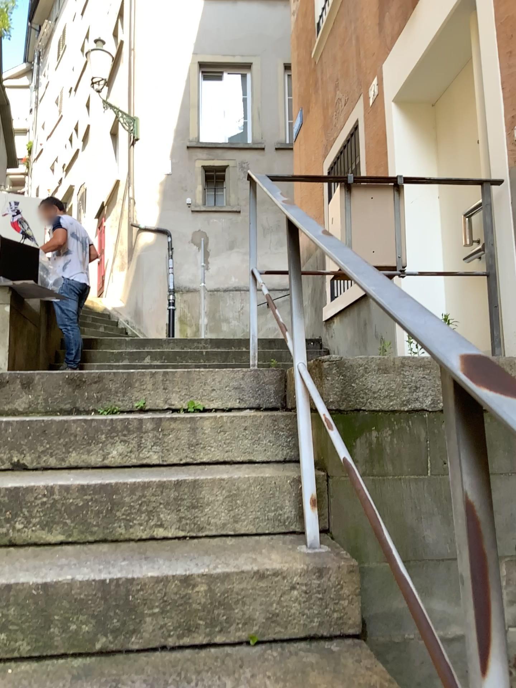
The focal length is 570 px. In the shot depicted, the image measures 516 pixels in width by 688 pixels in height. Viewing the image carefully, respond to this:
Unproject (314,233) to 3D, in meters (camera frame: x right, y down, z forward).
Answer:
(0.13, -0.25, 1.34)

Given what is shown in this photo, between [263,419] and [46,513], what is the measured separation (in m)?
0.79

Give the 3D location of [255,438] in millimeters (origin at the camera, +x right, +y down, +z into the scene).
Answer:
(-13, 331, 1978)

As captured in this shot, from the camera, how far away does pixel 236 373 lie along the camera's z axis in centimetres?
240

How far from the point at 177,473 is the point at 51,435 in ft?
1.61

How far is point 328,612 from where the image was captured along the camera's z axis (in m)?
1.34

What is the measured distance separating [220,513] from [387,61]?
3.67 meters

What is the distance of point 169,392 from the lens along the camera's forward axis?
2264 mm

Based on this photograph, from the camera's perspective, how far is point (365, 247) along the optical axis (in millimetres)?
2627

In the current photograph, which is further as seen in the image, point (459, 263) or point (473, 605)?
point (459, 263)

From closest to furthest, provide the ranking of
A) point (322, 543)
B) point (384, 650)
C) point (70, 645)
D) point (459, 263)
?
1. point (70, 645)
2. point (322, 543)
3. point (384, 650)
4. point (459, 263)

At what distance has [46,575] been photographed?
132 cm

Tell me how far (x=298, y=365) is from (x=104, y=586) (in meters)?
0.70

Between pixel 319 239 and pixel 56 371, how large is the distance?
1435mm

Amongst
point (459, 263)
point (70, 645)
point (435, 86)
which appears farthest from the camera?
point (435, 86)

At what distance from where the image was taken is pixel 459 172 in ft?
12.1

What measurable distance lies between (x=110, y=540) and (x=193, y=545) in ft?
0.79

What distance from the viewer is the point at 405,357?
178cm

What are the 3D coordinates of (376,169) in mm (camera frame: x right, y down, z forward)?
(875, -1289, 4281)

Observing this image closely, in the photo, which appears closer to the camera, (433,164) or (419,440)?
(419,440)

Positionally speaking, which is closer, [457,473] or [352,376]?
[457,473]

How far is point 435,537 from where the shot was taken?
5.41 ft

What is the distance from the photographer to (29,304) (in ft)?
13.5
